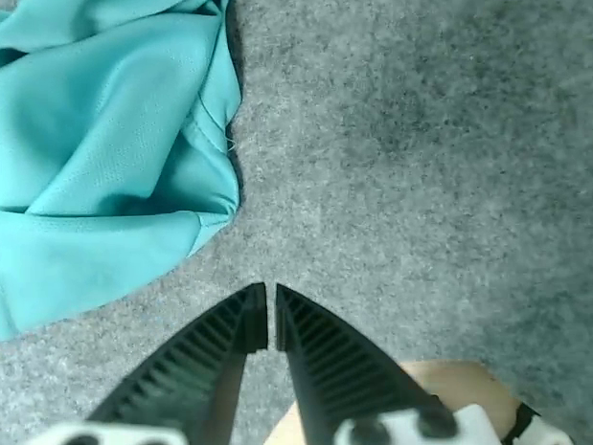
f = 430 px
> i need the depth for the spot at pixel <471, 157>
A. 32cm
B. 21cm
B
> Distance, the spot at pixel <376, 72> to the spot at pixel <367, 280>?
A. 26cm
B. 16cm
C. 10cm
D. 7cm
C
> Range to the spot at pixel <273, 138>?
A. 13cm
B. 32cm
C. 21cm
C
> What is the distance between the camera and the spot at pixel <367, 280>?
A. 14cm
B. 23cm
B
> What is the depth value of the spot at pixel <430, 136>?
A. 21cm
B. 33cm
A
> Quick one: depth of the spot at pixel <357, 232>?
A. 22cm
B. 15cm
A
> The spot at pixel <320, 81> — depth?
A. 38cm
B. 11cm
C. 6cm
D. 20cm
D
> Along the viewing direction, how far away is the spot at pixel <376, 72>?
A. 20cm
B. 37cm
A
